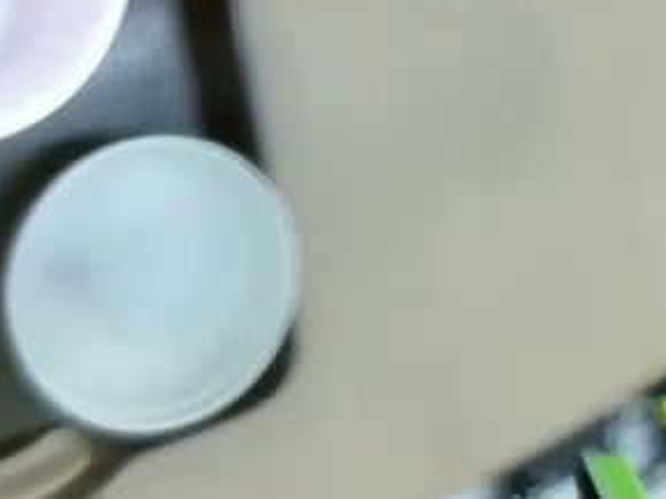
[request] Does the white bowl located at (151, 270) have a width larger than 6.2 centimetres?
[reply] Yes.
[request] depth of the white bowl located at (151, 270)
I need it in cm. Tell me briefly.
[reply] Looking through the camera, the white bowl located at (151, 270) is about 36.4 centimetres away.
